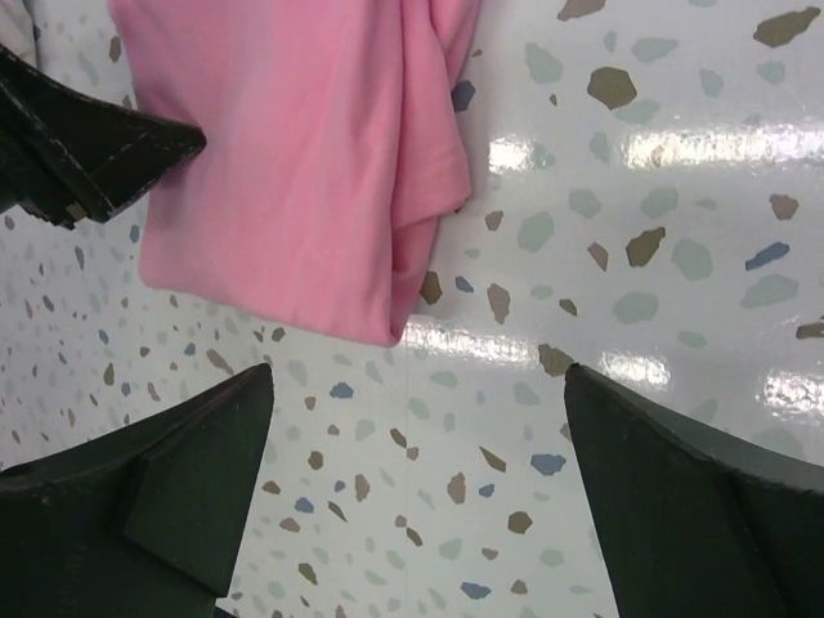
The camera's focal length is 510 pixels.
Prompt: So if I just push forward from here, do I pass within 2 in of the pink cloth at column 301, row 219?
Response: Nope

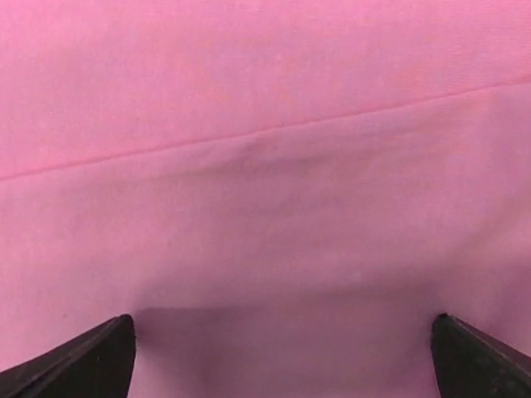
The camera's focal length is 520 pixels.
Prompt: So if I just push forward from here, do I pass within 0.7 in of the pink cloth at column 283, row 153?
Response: Nope

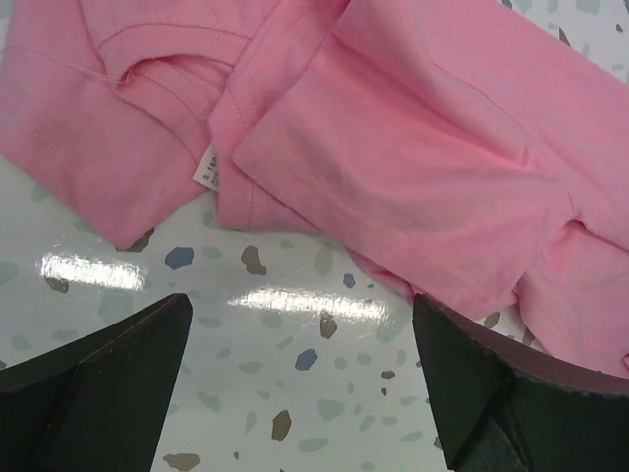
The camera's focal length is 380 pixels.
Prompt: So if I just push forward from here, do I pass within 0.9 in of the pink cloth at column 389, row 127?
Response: Nope

